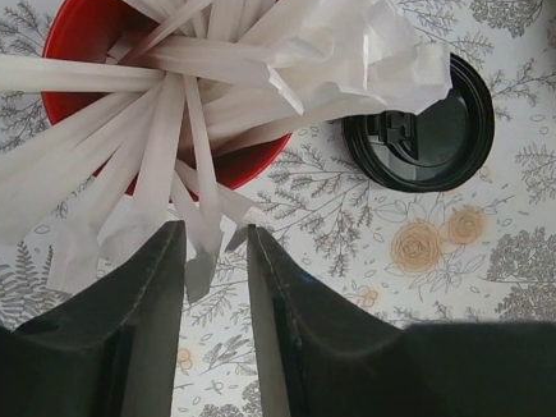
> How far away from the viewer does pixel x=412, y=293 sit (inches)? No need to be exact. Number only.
16
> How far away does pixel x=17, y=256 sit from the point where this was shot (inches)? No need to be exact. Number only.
13
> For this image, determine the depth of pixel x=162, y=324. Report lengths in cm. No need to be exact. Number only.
10
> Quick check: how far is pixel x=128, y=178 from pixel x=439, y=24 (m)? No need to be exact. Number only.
0.28
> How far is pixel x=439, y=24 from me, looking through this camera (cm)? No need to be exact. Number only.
37
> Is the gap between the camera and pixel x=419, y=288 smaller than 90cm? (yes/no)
yes
